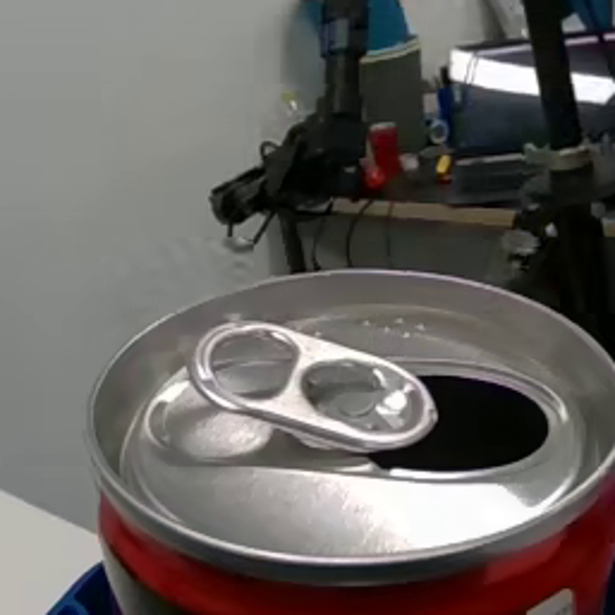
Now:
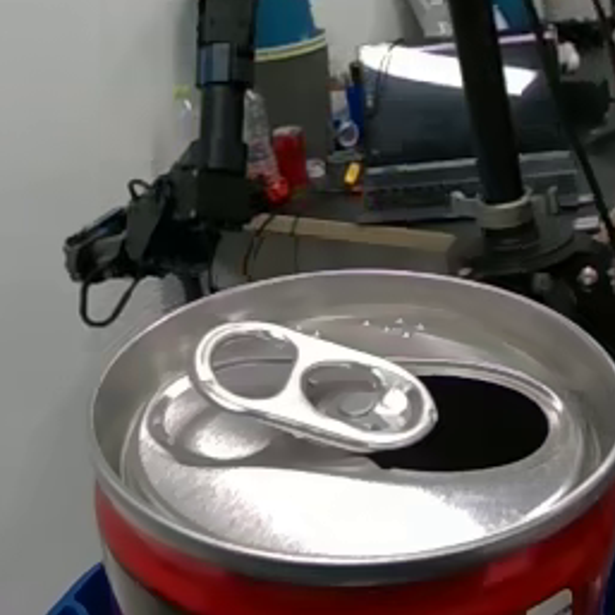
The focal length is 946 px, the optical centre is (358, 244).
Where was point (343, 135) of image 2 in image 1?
[434, 132]
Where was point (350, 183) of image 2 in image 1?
[441, 173]
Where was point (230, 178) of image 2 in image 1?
[352, 122]
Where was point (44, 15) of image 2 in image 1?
[172, 25]
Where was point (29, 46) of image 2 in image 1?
[160, 52]
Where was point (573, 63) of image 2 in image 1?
out of view
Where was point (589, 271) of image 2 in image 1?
out of view
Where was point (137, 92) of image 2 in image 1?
[250, 93]
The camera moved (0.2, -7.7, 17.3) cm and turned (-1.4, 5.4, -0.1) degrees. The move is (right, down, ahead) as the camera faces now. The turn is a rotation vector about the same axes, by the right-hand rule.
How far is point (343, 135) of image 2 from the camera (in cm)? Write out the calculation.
Match in image 1: (434, 132)
Lens distortion: small
Without the rotation = (434, 132) rotated by (1.4, -5.4, 0.1) degrees = (345, 109)
Shift in y = 109 − 135 = -26 px
Pixels from centre = 109 − 244 = -135 px
Depth = (focal length × move down − pixels from centre × move ahead) / shift = (946 × (-7.7) − (-135) × 17.3) / (-26) = (-7284.2 − (-2335.5)) / (-26) = -4948.7 / (-26) = 190.3 cm
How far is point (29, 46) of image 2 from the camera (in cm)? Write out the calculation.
Match in image 1: (160, 52)
Lens distortion: small
Without the rotation = (160, 52) rotated by (1.4, -5.4, 0.1) degrees = (64, 22)
Shift in x = 64 − 29 = 35 px
Pixels from centre = 64 − 358 = -294 px
Depth = (focal length × move right − pixels from centre × move ahead) / shift = (946 × 0.2 − (-294) × 17.3) / 35 = (189.2 − (-5086.2)) / 35 = 5275.4 / 35 = 150.7 cm
